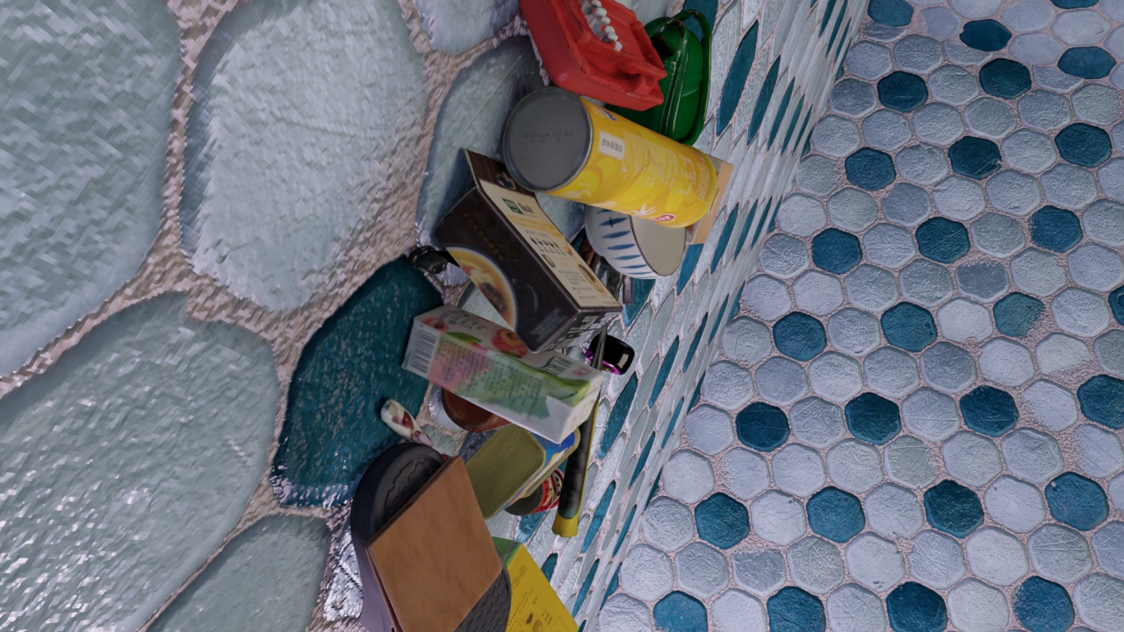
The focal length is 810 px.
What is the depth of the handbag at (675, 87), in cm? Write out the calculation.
Edge pixels: (703, 13), (649, 129)
Actual size across the line of sight ≈ 11.6 cm
Size in pixels = √((703 - 649)² + (129 - 13)²) = 128 px
Distance from the camera = focal length · actual size / size in pixels = 810 · 11.6 / 128 = 73.4 cm
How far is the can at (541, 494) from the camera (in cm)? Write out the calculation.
Edge pixels: (510, 513), (562, 472)
Actual size across the line of sight ≈ 7.5 cm
Size in pixels = √((562 - 510)² + (513 - 472)²) = 66 px
Distance from the camera = focal length · actual size / size in pixels = 810 · 7.5 / 66 = 92.0 cm
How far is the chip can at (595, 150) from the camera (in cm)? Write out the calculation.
Edge pixels: (506, 121), (708, 212)
Actual size across the line of sight ≈ 16.6 cm
Size in pixels = √((708 - 506)² + (212 - 121)²) = 222 px
Distance from the camera = focal length · actual size / size in pixels = 810 · 16.6 / 222 = 60.6 cm
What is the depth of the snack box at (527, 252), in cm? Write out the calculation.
Edge pixels: (464, 152), (612, 317)
Actual size across the line of sight ≈ 14.8 cm
Size in pixels = √((612 - 464)² + (317 - 152)²) = 222 px
Distance from the camera = focal length · actual size / size in pixels = 810 · 14.8 / 222 = 54.0 cm
